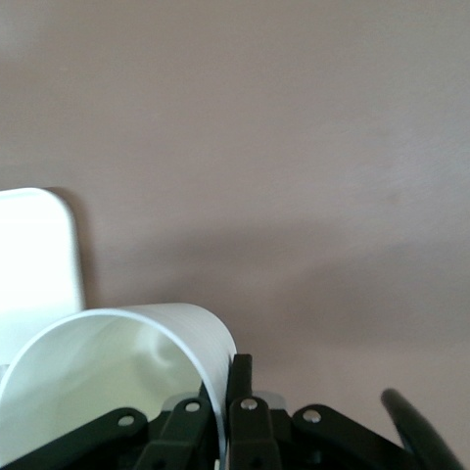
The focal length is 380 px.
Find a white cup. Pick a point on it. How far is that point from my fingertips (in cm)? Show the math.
Where the fingertips would meet: pixel (228, 374), depth ≈ 16.4 cm
White cup: pixel (100, 361), depth ≈ 15.7 cm
Ahead = object depth - fingertip depth = 15.7 - 16.4 = -0.7 cm
Right of the fingertips ≈ -5.3 cm
Down from the fingertips ≈ -0.8 cm
Straight-line distance = √(ahead² + right² + down²) = √((-0.7)² + (-5.3)² + (-0.8)²) = 5.4 cm
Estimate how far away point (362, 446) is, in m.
0.096
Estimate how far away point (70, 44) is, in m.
0.304
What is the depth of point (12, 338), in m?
0.325
